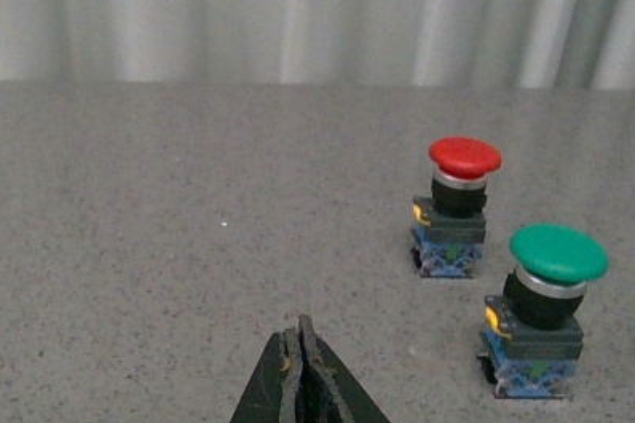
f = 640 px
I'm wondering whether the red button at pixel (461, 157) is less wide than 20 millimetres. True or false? false
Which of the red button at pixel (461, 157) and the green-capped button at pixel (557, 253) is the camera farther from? the red button
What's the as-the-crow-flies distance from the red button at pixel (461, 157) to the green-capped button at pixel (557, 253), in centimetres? about 9.3 centimetres
